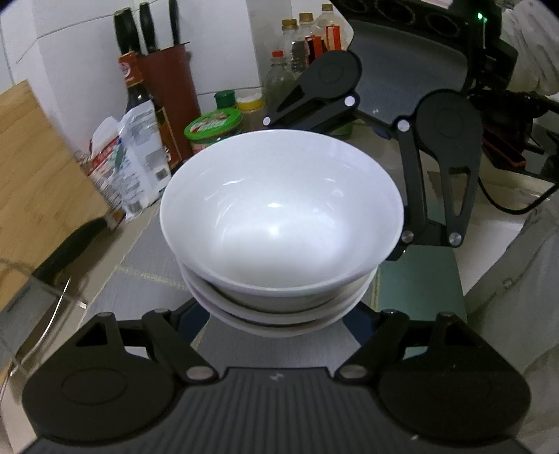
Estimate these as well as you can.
Question: Guess how far the point at (307, 274) is from the lens. A rough figure will do. Answer in a sentence.
Answer: Seen from the camera, the point at (307, 274) lies at a depth of 14 cm.

Question: For this image, determine the depth of the point at (177, 35). A rough figure will do. Answer in a sentence.
Answer: The point at (177, 35) has a depth from the camera of 35 cm.

Question: How far is the point at (221, 202) from the point at (177, 35)? A rough figure will do. Answer in a sentence.
Answer: The Euclidean distance from the point at (221, 202) to the point at (177, 35) measures 44 cm.

Question: Would the point at (347, 56) be more than 30 cm from the camera in this shot? True or false?
Answer: false

Question: Check whether the distance from the camera to the point at (397, 300) exceeds 10 cm. True or false?
Answer: true

Question: What is the Euclidean distance between the point at (347, 56) and the point at (150, 259)? A rough figure will do. Answer in a sentence.
Answer: The direct distance between the point at (347, 56) and the point at (150, 259) works out to 31 cm.

Question: Distance from camera to the point at (432, 126): does it exceed 16 cm? True or false?
Answer: false

Question: What's the extra depth of the point at (150, 259) beyond the point at (221, 202)? A rough figure will do. Answer in a sentence.
Answer: Behind the point at (221, 202), at a greater camera distance, sits the point at (150, 259), by 16 cm.

